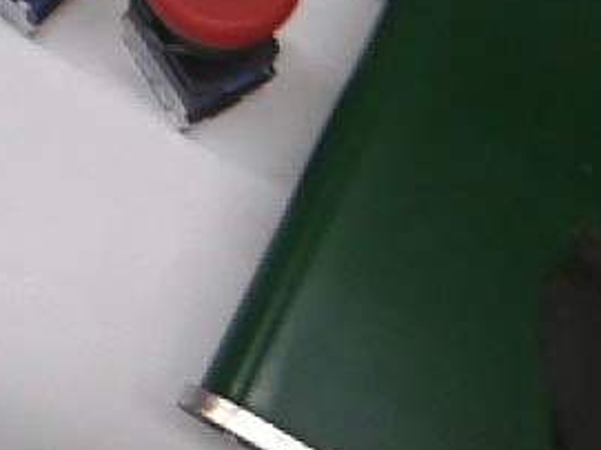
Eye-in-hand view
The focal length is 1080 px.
Compared with the surface at (x=25, y=207), is the surface at (x=309, y=342) farther from the camera? no
Could you check if the surface at (x=599, y=218) is closer to the camera than 60 centimetres? yes
depth from camera for the surface at (x=360, y=38)
I need it in centimetres. A rough figure will do. 32 centimetres
How much distance lies between the surface at (x=360, y=38) and the surface at (x=309, y=342), point to point, in centimetres? A rough figure will do. 12 centimetres
What depth does the camera see the surface at (x=111, y=160) at, in centimetres? A rough figure will do. 30 centimetres
the depth at the surface at (x=284, y=89), in centimetres? A rough figure will do. 32 centimetres
How far does the camera sit from the surface at (x=194, y=167), in centimetres? A rough figure will do. 31 centimetres
What is the distance between the surface at (x=111, y=160) and the surface at (x=599, y=218), measured point to point, in centimetres? A rough figure will do. 13 centimetres
